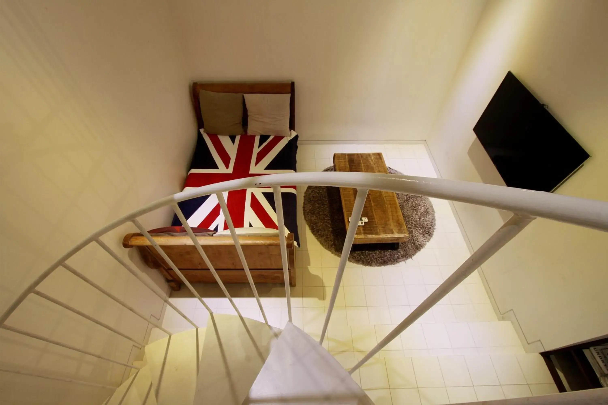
Q1. Determine the additional camera distance of the beige pillow seen at (268, 114) over the white staircase baluster seen at (456, 278).
A. 4.48 metres
B. 1.34 metres
C. 2.45 metres
A1. C. 2.45 metres

Q2. the depth at the red cushion?
A. 1.67 metres
B. 2.39 metres
A2. B. 2.39 metres

Q3. Tell me if the wooden bed frame seen at (222, 245) is farther away than the union jack duvet.
A. Yes
B. No
A3. B. No

Q4. What distance is the round grey shag rug from the camera at?
A. 3.21 metres
B. 5.75 metres
A4. A. 3.21 metres

Q5. Is it the surface at (435, 258) or the surface at (419, 134) that's closer to the camera?
A. the surface at (419, 134)
B. the surface at (435, 258)
A5. B. the surface at (435, 258)

Q6. How far from the camera would you say the surface at (516, 310) is?
A. 4.41 metres
B. 2.65 metres
A6. B. 2.65 metres

Q7. How far off is the wooden bed frame seen at (222, 245) from the white staircase baluster seen at (456, 278)?
A. 3.34 metres
B. 1.75 metres
A7. B. 1.75 metres

Q8. What's the distance to the surface at (523, 313) from the camera position?
A. 2.58 metres
B. 0.47 metres
C. 1.46 metres
D. 0.82 metres
A8. A. 2.58 metres

